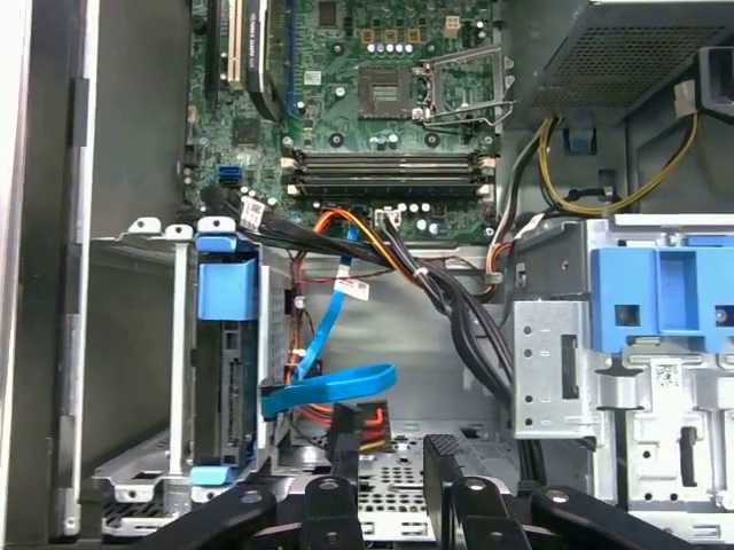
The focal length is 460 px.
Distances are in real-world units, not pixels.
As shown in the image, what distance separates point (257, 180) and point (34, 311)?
0.647 feet

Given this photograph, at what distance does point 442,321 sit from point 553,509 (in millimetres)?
261

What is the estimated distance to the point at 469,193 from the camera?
341 mm

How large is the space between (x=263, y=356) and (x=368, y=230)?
121mm

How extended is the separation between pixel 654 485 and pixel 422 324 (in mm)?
195

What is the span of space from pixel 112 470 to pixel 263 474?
0.073 m

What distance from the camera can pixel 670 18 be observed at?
22.5 centimetres

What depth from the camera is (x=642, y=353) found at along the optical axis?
0.664 ft

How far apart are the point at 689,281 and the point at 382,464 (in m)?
0.180

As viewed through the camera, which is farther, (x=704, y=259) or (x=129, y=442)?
(x=129, y=442)

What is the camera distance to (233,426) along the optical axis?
21.6cm

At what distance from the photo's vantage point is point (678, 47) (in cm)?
25.0

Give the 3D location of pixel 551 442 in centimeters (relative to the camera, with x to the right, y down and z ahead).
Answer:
(9.8, 8.5, 23.9)

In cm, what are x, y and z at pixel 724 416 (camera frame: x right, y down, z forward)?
(15.9, 6.0, 19.8)

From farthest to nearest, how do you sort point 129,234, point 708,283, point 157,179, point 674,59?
point 157,179 > point 674,59 > point 129,234 > point 708,283

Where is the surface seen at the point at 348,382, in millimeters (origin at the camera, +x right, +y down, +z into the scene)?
(-7, 40, 183)

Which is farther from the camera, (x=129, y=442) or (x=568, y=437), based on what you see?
(x=129, y=442)

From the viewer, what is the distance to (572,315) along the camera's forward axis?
0.203 meters

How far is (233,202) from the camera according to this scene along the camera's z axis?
338 mm

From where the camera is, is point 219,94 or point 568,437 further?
point 219,94

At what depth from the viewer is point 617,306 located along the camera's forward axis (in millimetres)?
195

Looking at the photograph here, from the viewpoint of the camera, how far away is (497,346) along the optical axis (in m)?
0.253

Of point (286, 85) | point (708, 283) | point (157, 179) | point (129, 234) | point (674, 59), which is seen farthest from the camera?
point (286, 85)
